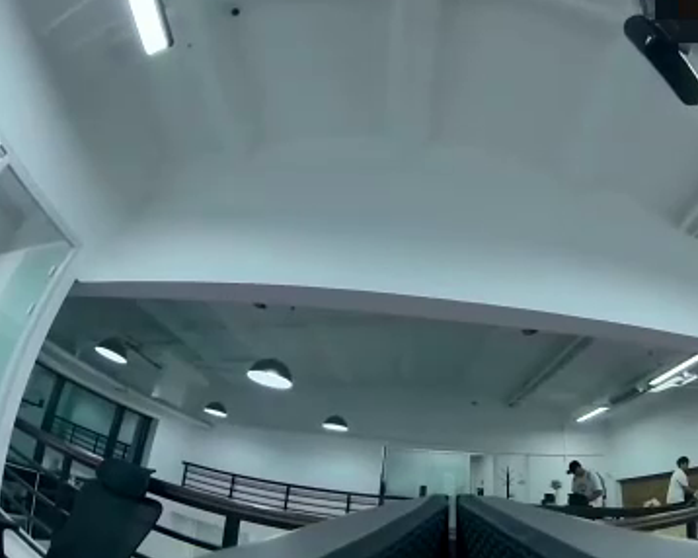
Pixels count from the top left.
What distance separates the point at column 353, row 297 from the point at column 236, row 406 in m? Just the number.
7.41

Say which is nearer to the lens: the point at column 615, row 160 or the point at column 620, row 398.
point at column 615, row 160

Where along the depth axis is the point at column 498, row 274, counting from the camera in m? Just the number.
1.66

